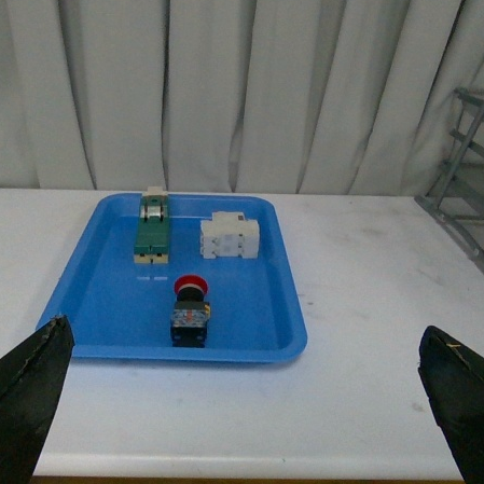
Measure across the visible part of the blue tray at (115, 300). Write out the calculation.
Actual size ~ 26.3 cm
Edge pixels: (63, 274), (292, 280)
Size in the image = sqrt((292 - 63)**2 + (280 - 274)**2) = 229 px
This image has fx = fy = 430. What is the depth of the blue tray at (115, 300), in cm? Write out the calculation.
Depth = focal length * actual size / size in the image = 430 * 26.3 / 229 = 49.4 cm
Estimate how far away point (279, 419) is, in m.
0.374
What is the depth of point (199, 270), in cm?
55.9
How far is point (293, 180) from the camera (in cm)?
72.5
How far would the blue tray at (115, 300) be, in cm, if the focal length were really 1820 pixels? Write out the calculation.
Depth = focal length * actual size / size in the image = 1820 * 26.3 / 229 = 209.0 cm
